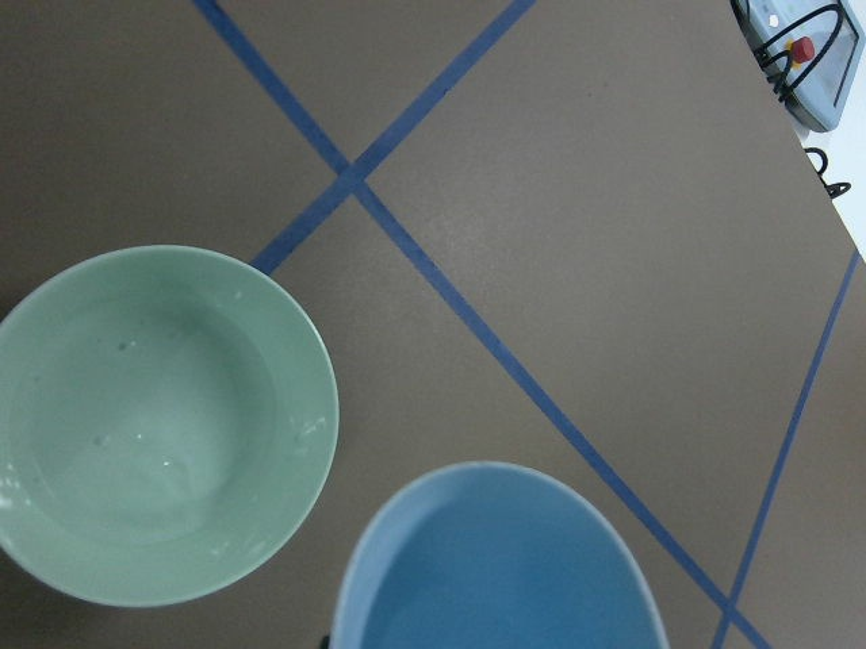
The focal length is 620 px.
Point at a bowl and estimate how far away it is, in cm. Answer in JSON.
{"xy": [169, 388], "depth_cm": 25.1}
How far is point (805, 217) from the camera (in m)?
0.565
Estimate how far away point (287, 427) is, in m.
0.258
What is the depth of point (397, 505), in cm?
18.0
